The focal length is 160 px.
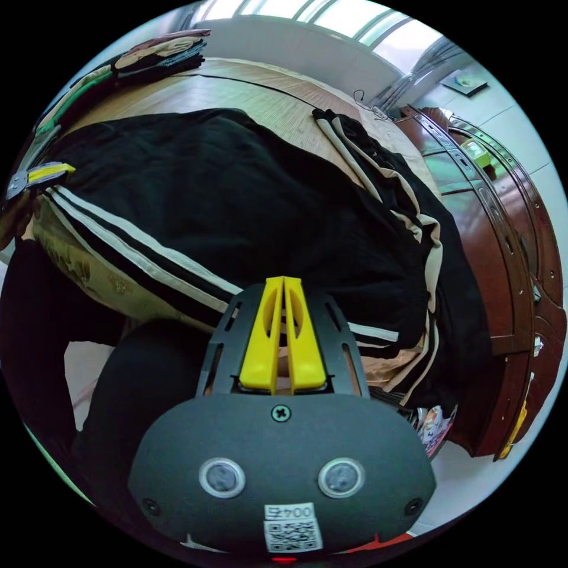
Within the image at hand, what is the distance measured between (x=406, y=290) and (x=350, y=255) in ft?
0.40

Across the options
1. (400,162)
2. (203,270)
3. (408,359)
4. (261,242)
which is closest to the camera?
(203,270)

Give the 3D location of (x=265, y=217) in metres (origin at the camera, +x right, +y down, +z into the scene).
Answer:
(-0.026, -0.096, 0.209)

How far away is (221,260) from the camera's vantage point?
16.2 centimetres

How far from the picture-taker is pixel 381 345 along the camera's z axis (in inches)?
8.02

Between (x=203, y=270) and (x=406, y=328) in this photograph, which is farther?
(x=406, y=328)

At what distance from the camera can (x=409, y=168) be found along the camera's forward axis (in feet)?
1.87

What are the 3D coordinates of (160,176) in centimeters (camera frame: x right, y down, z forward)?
(-19.9, -18.0, 18.2)

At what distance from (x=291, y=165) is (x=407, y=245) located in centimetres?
27.5

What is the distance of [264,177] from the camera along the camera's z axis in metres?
0.23

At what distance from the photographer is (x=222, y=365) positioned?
0.210ft

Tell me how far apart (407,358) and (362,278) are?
29.6cm

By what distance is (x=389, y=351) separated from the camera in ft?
0.74

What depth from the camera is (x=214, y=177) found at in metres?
0.20

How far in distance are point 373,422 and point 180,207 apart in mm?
269

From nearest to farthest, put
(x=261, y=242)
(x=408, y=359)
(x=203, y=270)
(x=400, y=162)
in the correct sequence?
(x=203, y=270)
(x=261, y=242)
(x=408, y=359)
(x=400, y=162)

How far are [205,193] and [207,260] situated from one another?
0.372 feet

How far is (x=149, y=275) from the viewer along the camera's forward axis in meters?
0.13

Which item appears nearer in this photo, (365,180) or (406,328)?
(406,328)

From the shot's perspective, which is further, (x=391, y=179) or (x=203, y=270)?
(x=391, y=179)

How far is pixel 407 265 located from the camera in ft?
0.88

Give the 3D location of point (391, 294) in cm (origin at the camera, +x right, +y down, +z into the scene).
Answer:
(16.2, 0.9, 22.3)

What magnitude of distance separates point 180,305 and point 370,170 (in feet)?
2.01
